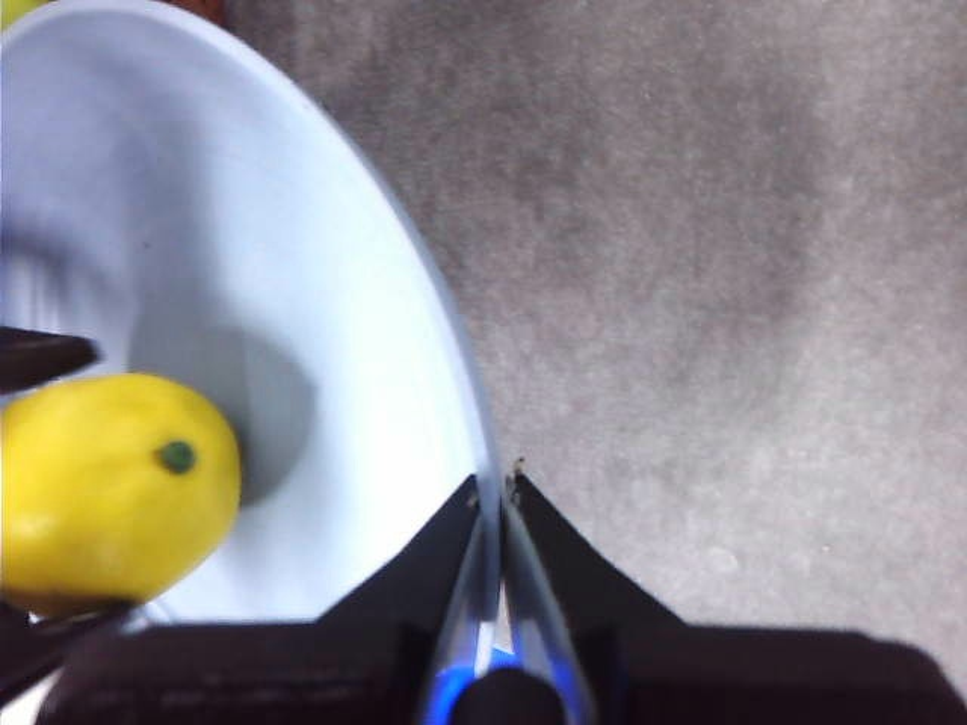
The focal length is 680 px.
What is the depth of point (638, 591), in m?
0.088
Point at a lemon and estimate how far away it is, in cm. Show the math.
Location: (106, 484)
Opposite edges: (120, 373), (120, 601)
Size in the image = 601 - 373 = 228 px
Real size: about 5.8 cm
Depth = focal length * real size / size in the image = 680 * 5.8 / 228 = 17.3 cm
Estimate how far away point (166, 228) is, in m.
0.180
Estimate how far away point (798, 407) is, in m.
0.195
